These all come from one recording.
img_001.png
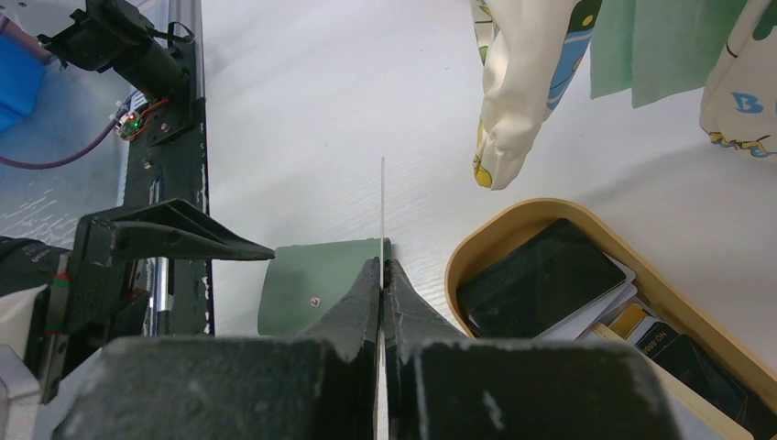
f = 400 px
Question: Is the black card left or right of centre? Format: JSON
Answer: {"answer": "right"}

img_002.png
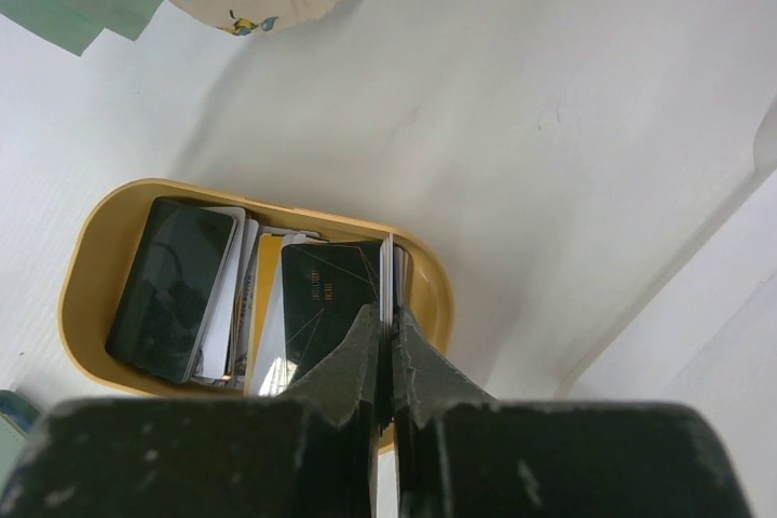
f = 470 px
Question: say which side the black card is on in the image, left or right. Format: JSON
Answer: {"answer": "left"}

